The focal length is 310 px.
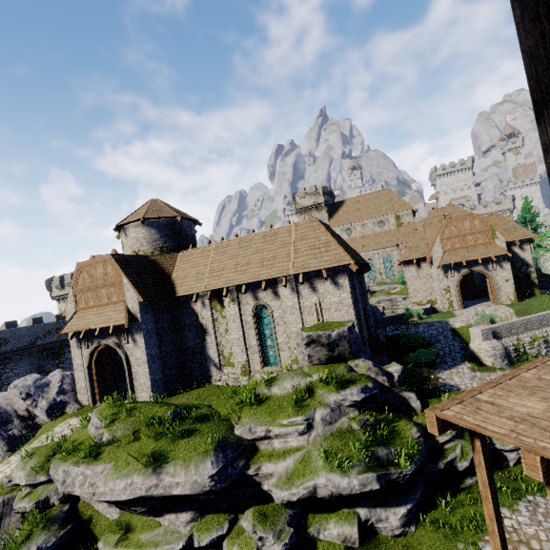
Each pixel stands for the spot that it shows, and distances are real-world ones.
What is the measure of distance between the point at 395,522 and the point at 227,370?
11782 mm

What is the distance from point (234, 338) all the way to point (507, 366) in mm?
18492

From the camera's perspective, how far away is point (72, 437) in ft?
42.7

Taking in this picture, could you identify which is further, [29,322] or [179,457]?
[29,322]

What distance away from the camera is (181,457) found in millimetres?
10488

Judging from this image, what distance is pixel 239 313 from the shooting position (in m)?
18.9

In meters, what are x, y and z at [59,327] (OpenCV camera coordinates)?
(-28.36, 6.90, 41.50)

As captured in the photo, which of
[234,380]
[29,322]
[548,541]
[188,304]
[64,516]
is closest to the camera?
[548,541]

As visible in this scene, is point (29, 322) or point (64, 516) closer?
point (64, 516)

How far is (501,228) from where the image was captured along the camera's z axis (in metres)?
31.1

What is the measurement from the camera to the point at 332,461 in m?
10.3

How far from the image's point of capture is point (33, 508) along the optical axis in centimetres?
1163

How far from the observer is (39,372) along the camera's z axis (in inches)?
1530

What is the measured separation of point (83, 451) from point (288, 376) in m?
7.95

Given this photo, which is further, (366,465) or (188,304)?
(188,304)

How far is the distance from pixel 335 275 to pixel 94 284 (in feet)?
48.9

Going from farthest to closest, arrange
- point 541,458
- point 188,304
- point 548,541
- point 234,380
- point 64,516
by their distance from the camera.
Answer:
1. point 188,304
2. point 234,380
3. point 64,516
4. point 548,541
5. point 541,458

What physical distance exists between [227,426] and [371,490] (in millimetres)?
5577

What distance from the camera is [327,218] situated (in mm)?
59075

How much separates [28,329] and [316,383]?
40640 mm

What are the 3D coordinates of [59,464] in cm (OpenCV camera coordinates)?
(-790, 697, 1158)

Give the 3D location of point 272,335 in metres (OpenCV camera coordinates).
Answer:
(-0.15, 3.65, 18.62)

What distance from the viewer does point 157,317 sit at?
1964cm
